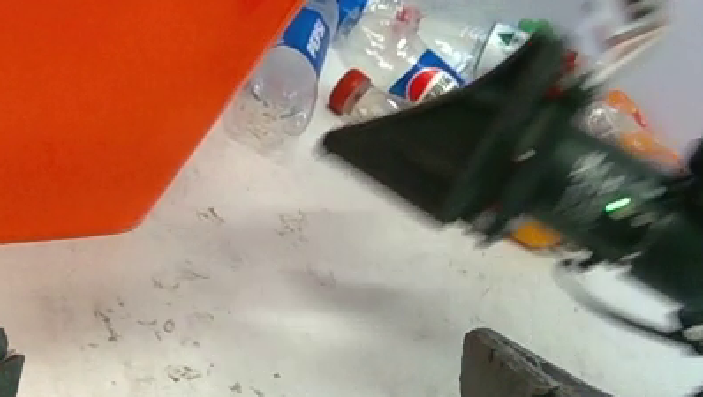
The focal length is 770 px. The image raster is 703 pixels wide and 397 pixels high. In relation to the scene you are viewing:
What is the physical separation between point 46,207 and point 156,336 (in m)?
0.101

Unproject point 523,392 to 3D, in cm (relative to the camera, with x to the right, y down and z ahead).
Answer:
(2.5, 2.9, 11.5)

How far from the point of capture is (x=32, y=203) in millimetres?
408

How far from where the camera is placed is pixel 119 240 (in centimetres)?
47.9

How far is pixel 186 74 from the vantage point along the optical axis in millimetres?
380

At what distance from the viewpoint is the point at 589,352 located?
0.692 meters

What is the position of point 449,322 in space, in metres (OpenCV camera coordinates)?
(0.075, 0.098, 0.613)

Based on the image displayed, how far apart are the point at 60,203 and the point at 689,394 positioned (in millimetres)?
598

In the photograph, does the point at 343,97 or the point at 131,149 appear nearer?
the point at 131,149

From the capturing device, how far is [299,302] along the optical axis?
533 mm

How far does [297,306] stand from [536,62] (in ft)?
0.830

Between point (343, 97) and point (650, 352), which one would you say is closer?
point (343, 97)

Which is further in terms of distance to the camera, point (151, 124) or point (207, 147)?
point (207, 147)

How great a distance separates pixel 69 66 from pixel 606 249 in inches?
10.52

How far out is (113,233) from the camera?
47.8cm

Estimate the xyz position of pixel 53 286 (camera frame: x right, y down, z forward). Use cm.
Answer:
(-17.5, 5.2, 42.9)

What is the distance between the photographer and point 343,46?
75.3 centimetres

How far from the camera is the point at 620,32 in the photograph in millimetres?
391

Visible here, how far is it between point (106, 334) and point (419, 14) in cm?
57.0

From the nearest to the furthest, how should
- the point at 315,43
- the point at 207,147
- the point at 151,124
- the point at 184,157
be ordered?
the point at 151,124 < the point at 184,157 < the point at 207,147 < the point at 315,43

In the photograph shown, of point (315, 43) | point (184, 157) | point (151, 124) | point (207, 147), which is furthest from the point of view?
point (315, 43)

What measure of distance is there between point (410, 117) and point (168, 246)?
0.205 m

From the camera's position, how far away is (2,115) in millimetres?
340
